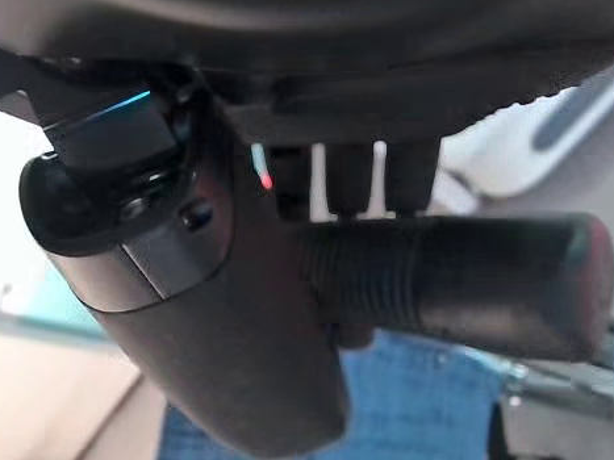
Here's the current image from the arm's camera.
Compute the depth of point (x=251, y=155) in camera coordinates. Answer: 7.4 cm.
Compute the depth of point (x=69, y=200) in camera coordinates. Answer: 5.9 cm.
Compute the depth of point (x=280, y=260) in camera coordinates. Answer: 7.3 cm.
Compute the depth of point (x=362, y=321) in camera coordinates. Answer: 9.4 cm.
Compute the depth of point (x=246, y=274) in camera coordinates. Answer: 6.6 cm.
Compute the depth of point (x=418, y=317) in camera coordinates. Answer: 8.6 cm.
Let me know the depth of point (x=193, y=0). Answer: 4.4 cm.
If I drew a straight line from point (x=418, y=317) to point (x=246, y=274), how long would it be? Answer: 4.2 cm.
